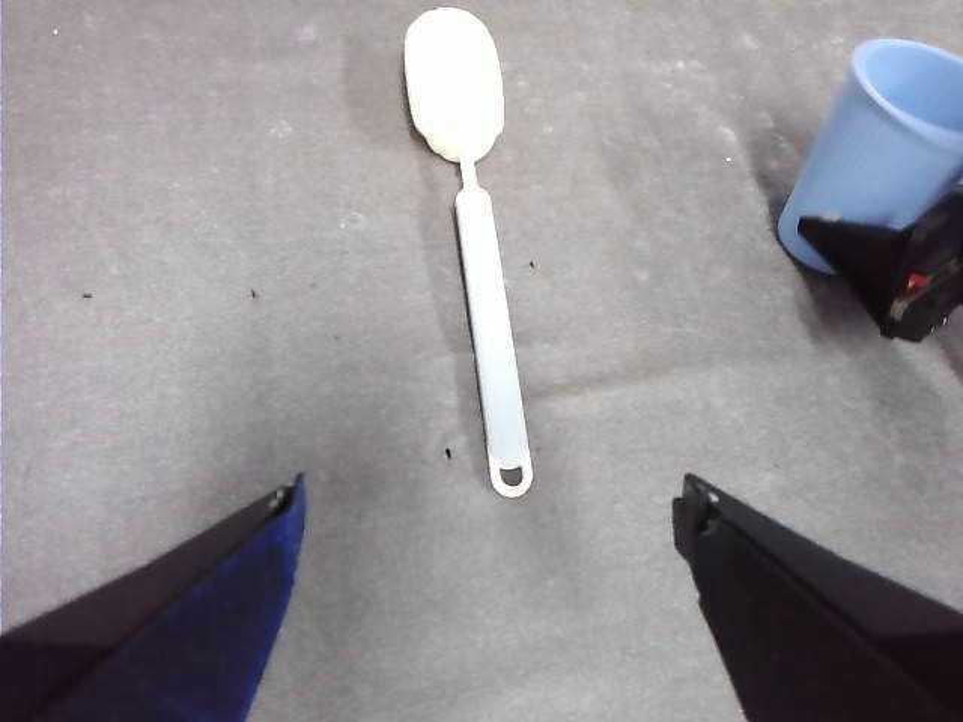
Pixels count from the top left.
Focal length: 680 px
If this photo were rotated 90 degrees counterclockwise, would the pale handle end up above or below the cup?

below

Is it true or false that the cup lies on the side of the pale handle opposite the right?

false

